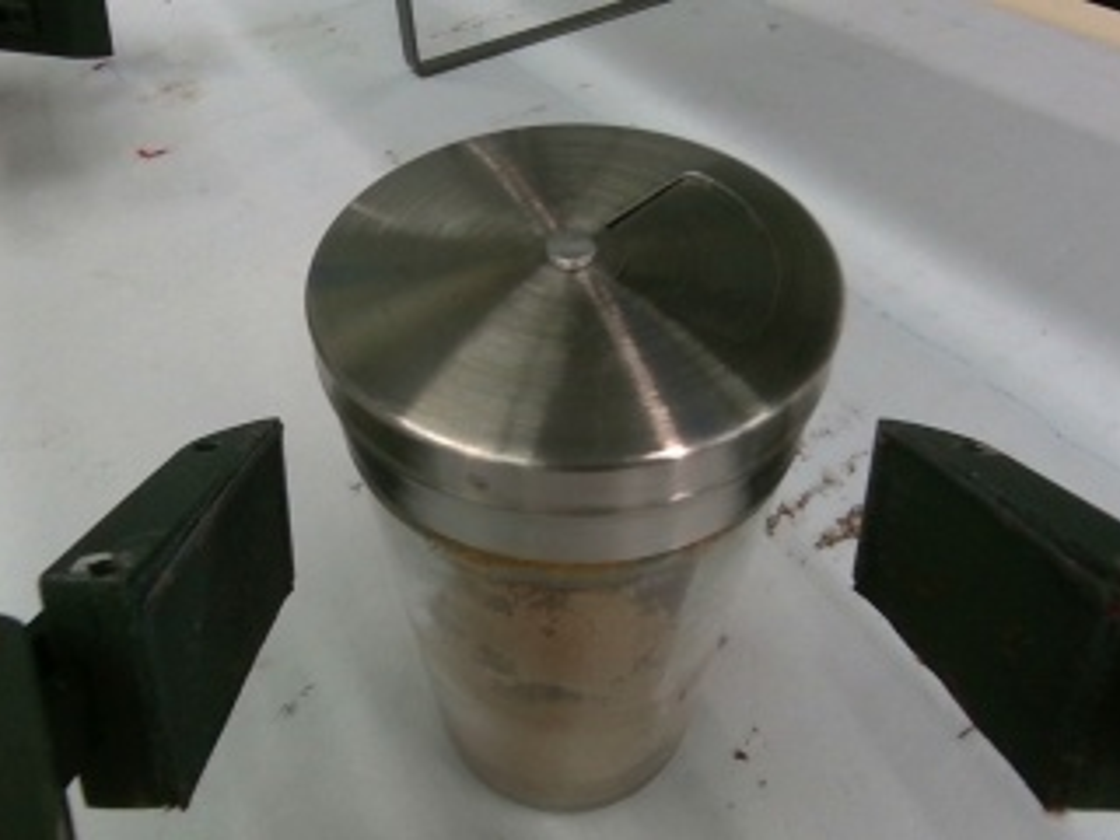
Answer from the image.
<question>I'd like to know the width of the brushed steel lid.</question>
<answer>4 centimeters</answer>
